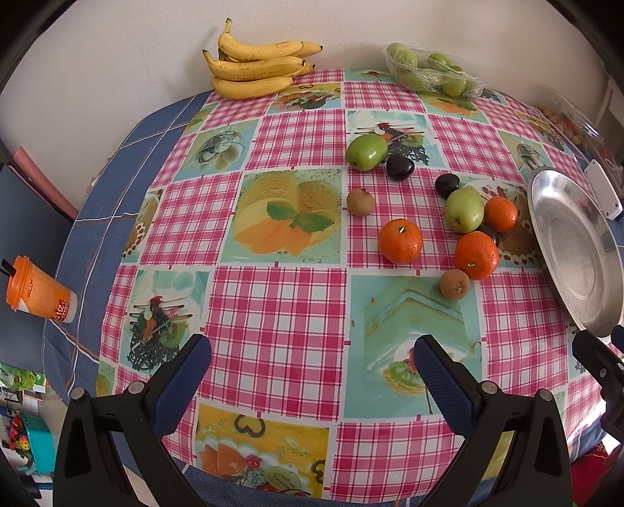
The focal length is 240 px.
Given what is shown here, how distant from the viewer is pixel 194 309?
8.15 inches

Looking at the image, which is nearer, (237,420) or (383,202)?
(237,420)

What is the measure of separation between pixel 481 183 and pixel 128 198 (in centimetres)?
51.7

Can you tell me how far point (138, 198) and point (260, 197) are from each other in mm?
226

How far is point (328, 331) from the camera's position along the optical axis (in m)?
0.18

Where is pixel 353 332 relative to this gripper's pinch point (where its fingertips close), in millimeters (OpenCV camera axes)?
(33, 15, 48)

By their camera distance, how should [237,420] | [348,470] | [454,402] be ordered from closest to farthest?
[454,402] < [348,470] < [237,420]

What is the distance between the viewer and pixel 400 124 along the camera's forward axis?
268mm

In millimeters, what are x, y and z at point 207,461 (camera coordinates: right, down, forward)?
(-91, 170, 145)

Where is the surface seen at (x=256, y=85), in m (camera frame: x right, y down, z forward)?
(-0.099, -0.330, 0.332)

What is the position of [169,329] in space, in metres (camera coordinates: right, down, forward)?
(-0.141, 0.061, 0.202)

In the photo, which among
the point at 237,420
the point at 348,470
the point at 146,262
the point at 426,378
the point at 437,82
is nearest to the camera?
the point at 426,378

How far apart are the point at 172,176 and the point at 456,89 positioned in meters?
0.50

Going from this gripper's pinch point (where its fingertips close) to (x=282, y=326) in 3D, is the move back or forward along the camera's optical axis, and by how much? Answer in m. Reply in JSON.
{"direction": "forward", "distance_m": 0.058}

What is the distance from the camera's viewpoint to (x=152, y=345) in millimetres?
198

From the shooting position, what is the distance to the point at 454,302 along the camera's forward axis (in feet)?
0.57

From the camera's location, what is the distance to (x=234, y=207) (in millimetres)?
249

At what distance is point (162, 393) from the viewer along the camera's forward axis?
6.1cm

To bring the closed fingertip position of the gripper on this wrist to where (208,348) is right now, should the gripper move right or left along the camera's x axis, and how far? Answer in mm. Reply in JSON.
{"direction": "left", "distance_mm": 48}

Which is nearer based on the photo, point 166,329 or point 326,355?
point 326,355

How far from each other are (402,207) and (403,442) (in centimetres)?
20.9

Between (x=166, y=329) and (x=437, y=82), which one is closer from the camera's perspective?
(x=166, y=329)

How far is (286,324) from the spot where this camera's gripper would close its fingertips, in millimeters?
63

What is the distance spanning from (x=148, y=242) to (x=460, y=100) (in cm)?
54.6

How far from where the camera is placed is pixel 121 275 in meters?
0.24

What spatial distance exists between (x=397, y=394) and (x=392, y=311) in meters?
0.07

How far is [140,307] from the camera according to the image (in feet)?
0.71
